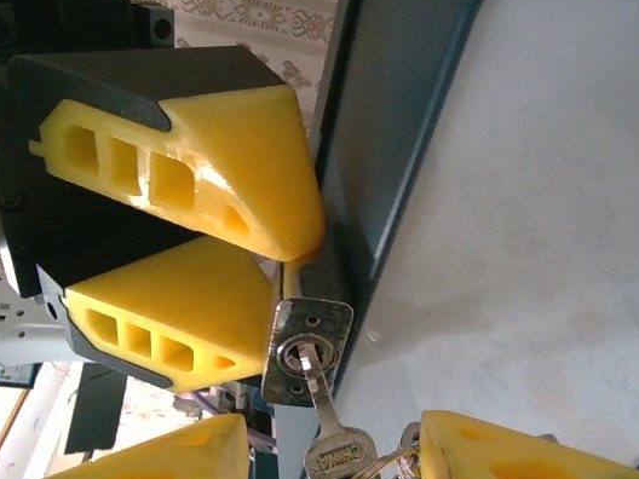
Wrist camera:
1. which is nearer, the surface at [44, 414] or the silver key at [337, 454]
That's the silver key at [337, 454].
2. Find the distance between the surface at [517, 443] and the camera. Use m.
About 0.073m.
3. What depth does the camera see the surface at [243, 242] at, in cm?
About 9.9cm.
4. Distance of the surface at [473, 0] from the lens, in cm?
Around 6.7cm.
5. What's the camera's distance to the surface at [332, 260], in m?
It's 0.104m away.
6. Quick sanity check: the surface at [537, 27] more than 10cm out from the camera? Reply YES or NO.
NO
